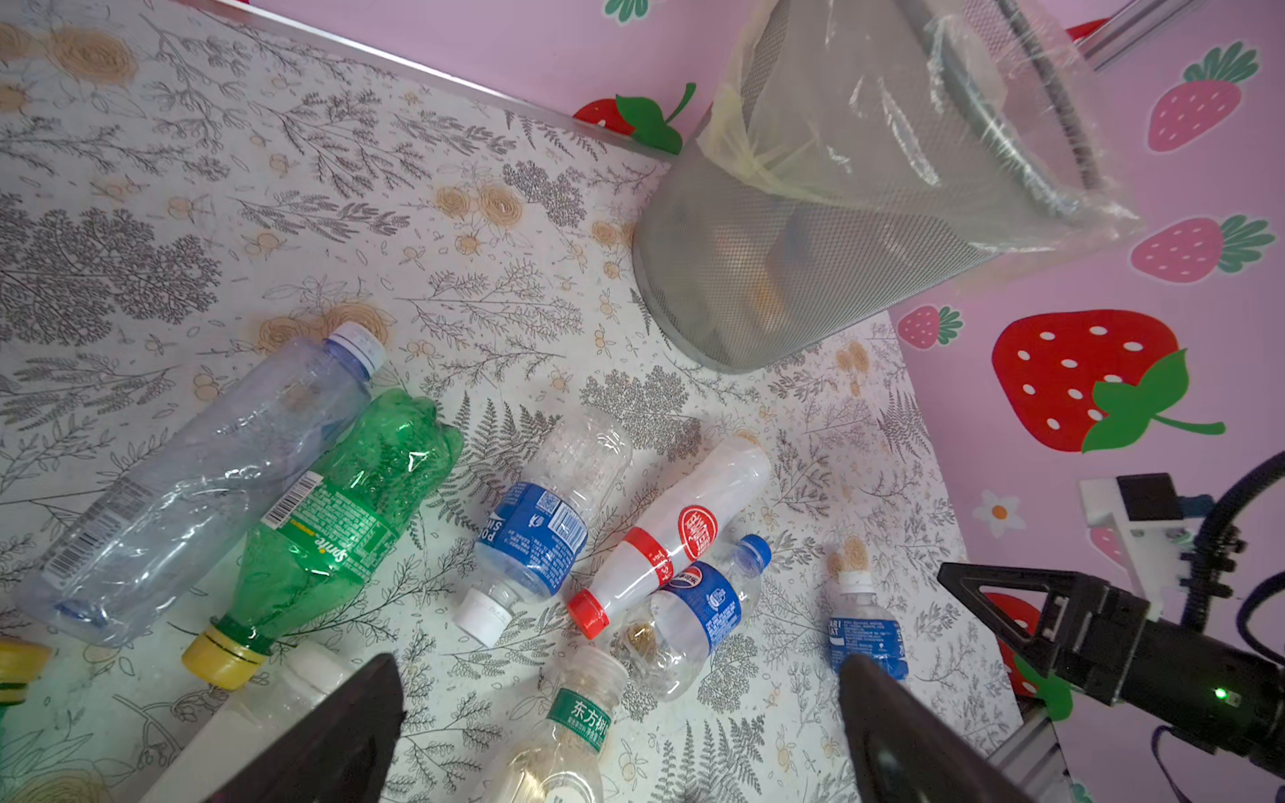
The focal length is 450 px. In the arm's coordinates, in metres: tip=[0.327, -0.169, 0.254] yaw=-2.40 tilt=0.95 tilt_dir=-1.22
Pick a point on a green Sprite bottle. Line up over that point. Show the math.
Green Sprite bottle: pixel (318, 545)
Where the gripper would land: (440, 641)
Gap right in the picture ≈ -0.074 m
Gap up in the picture ≈ 0.045 m
Picture right, in the arm's axes = (cos(yaw), sin(yaw)) = (cos(-2.40), sin(-2.40)) = (-0.737, -0.675)
Picture up, in the arm's axes = (-sin(yaw), cos(yaw)) = (0.675, -0.737)
Move = gap right · picture right + gap up · picture up = -0.074 · (-0.737, -0.675) + 0.045 · (0.675, -0.737) = (0.085, 0.017) m
Goal = tip + move = (0.327, -0.169) + (0.085, 0.017) = (0.412, -0.152) m
Distance to move = √(0.085² + 0.017²) = 0.087 m
Lined up before the move (within 0.02 m)? 0.087 ≥ 0.02, so no
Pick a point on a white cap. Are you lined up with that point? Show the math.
White cap: pixel (484, 617)
Where the gripper would land: (440, 641)
Gap right in the picture ≈ 0.016 m
Gap up in the picture ≈ 0.013 m
Picture right, in the arm's axes = (cos(yaw), sin(yaw)) = (cos(-2.40), sin(-2.40)) = (-0.737, -0.675)
Picture up, in the arm's axes = (-sin(yaw), cos(yaw)) = (0.675, -0.737)
Move = gap right · picture right + gap up · picture up = 0.016 · (-0.737, -0.675) + 0.013 · (0.675, -0.737) = (-0.003, -0.020) m
Goal = tip + move = (0.327, -0.169) + (-0.003, -0.020) = (0.324, -0.189) m
Distance to move = √((-0.003)² + (-0.020)²) = 0.02022 m
Lined up (within 0.02 m)? 0.02022 ≥ 0.02, so no
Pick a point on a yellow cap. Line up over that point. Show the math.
Yellow cap: pixel (221, 662)
Where the gripper would land: (440, 641)
Gap right in the picture ≈ -0.103 m
Gap up in the picture ≈ -0.005 m
Picture right, in the arm's axes = (cos(yaw), sin(yaw)) = (cos(-2.40), sin(-2.40)) = (-0.737, -0.675)
Picture up, in the arm's axes = (-sin(yaw), cos(yaw)) = (0.675, -0.737)
Move = gap right · picture right + gap up · picture up = -0.103 · (-0.737, -0.675) + (-0.005) · (0.675, -0.737) = (0.073, 0.073) m
Goal = tip + move = (0.327, -0.169) + (0.073, 0.073) = (0.400, -0.096) m
Distance to move = √(0.073² + 0.073²) = 0.103 m
Lined up before the move (within 0.02 m)? 0.103 ≥ 0.02, so no
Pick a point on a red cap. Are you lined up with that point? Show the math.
Red cap: pixel (586, 611)
Where the gripper would land: (440, 641)
Gap right in the picture ≈ 0.091 m
Gap up in the picture ≈ 0.016 m
Picture right, in the arm's axes = (cos(yaw), sin(yaw)) = (cos(-2.40), sin(-2.40)) = (-0.737, -0.675)
Picture up, in the arm's axes = (-sin(yaw), cos(yaw)) = (0.675, -0.737)
Move = gap right · picture right + gap up · picture up = 0.091 · (-0.737, -0.675) + 0.016 · (0.675, -0.737) = (-0.056, -0.073) m
Goal = tip + move = (0.327, -0.169) + (-0.056, -0.073) = (0.271, -0.242) m
Distance to move = √((-0.056)² + (-0.073)²) = 0.092 m
Lined up (within 0.02 m)? 0.092 ≥ 0.02, so no
